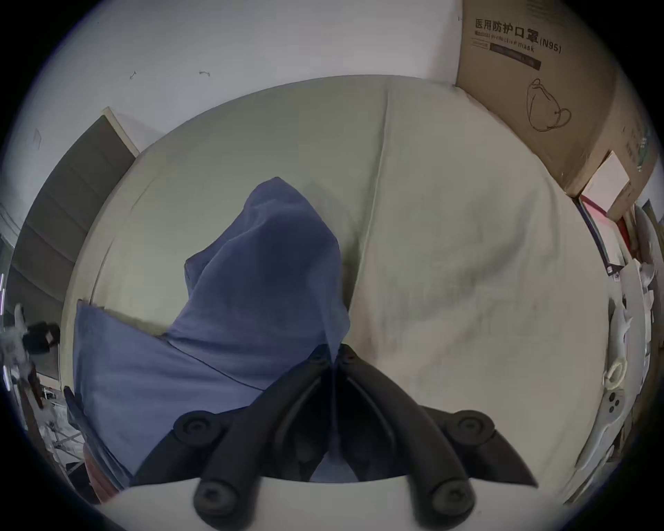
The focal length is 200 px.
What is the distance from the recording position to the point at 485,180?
176 millimetres

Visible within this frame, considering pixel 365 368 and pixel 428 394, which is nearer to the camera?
pixel 365 368

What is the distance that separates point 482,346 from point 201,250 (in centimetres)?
26.7

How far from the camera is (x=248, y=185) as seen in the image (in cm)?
20.9

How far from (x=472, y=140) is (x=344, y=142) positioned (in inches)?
8.33

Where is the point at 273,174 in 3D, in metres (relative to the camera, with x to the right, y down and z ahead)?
(-0.070, -0.109, 0.211)

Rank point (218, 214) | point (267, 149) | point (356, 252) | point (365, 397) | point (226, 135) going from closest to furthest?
point (365, 397), point (356, 252), point (218, 214), point (267, 149), point (226, 135)

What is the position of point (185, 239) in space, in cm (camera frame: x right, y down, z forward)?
(-17.2, -3.1, 18.8)

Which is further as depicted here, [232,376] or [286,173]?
[286,173]

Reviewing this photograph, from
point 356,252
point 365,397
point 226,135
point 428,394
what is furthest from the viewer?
point 226,135

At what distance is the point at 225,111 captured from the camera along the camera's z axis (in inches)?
16.75

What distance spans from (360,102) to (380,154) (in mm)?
208

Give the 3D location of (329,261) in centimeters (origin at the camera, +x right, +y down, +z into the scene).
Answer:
(-0.2, -0.3, 14.2)

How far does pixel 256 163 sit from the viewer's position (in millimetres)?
229

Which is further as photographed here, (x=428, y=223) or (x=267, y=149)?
(x=267, y=149)

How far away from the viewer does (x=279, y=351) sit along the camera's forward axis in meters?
0.12

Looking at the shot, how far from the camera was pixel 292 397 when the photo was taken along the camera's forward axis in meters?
0.06

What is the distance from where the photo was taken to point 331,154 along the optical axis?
0.22 m

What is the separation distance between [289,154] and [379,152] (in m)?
0.12

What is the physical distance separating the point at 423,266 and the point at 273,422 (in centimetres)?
13.9

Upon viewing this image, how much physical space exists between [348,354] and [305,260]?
76 millimetres

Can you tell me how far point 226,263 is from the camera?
140mm

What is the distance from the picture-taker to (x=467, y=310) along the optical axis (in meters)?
0.12
